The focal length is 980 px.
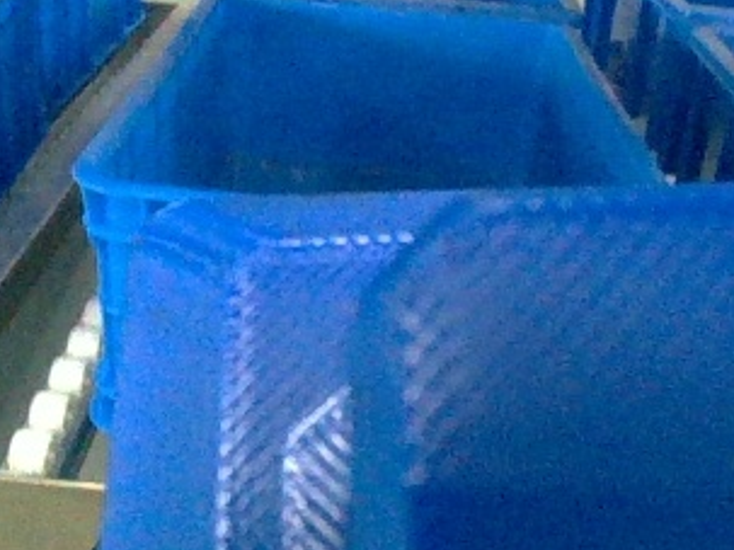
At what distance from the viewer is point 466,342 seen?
0.280ft

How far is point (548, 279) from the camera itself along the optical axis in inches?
3.58

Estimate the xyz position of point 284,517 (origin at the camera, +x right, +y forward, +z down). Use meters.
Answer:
(-0.008, 0.099, 0.024)

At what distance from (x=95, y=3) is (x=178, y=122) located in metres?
0.49

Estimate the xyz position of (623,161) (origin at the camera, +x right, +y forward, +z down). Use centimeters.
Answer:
(16.5, 62.4, -7.3)

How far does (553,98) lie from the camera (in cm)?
82.5

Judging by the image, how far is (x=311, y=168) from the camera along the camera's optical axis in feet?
2.98

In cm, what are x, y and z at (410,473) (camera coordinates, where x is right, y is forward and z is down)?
(0.3, 7.9, 1.6)

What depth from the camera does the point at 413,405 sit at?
83 mm

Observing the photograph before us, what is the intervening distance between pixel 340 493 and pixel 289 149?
0.83 metres

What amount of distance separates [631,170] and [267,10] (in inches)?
15.12

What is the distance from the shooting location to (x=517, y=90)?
869 mm

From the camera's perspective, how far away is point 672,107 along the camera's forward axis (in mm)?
902

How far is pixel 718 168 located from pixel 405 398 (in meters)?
0.75

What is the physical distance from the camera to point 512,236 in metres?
0.09

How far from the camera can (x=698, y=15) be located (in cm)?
86.9
